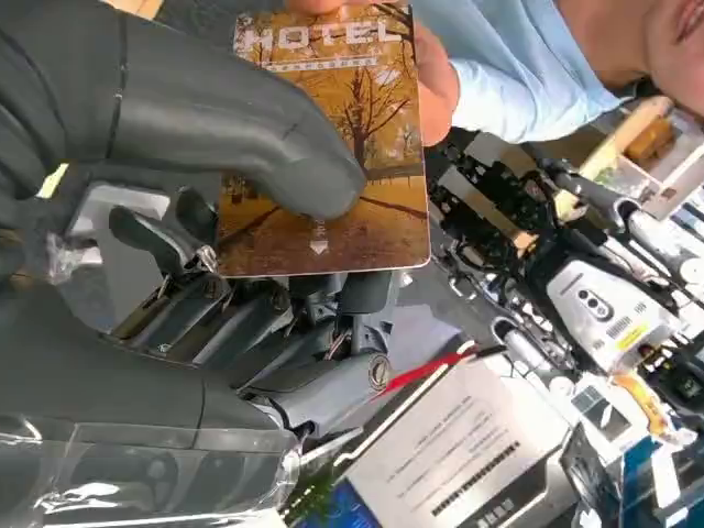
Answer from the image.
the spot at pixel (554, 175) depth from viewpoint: 180 centimeters.
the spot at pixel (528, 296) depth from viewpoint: 180 centimeters.
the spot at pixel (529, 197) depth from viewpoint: 186 centimeters.
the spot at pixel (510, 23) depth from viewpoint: 66 centimeters.
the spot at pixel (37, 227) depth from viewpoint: 146 centimeters.
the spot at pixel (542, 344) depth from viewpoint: 181 centimeters.
